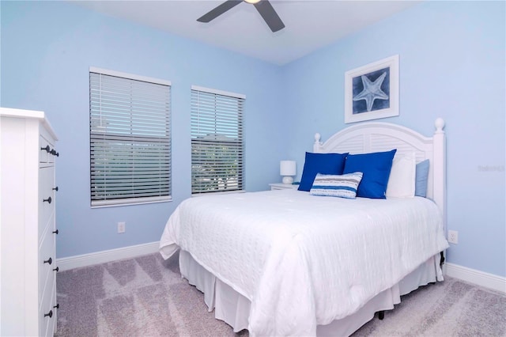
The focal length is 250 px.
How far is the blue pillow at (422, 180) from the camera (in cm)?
232.0
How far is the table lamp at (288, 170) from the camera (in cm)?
371.5
